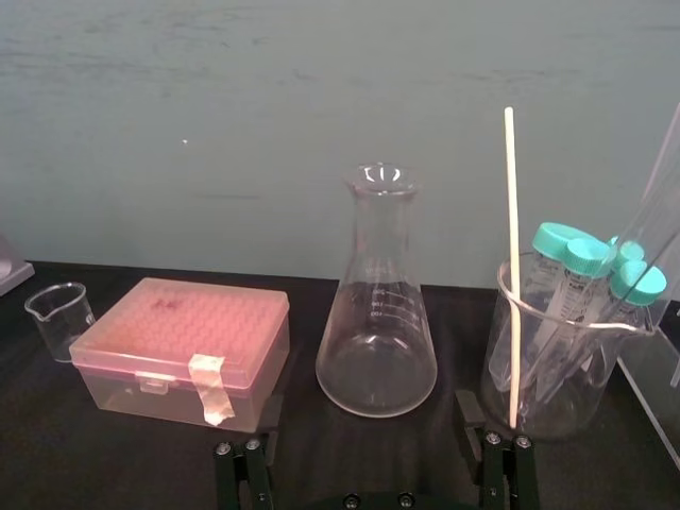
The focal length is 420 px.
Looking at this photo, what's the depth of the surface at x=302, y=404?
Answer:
28.0 cm
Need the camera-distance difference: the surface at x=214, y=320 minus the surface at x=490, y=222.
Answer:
-35.9 cm
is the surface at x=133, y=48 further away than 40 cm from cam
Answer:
yes
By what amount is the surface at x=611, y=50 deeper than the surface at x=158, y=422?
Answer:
23.3 cm
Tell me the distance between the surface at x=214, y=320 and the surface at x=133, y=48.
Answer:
49.1 cm
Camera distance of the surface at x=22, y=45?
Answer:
59.0 cm
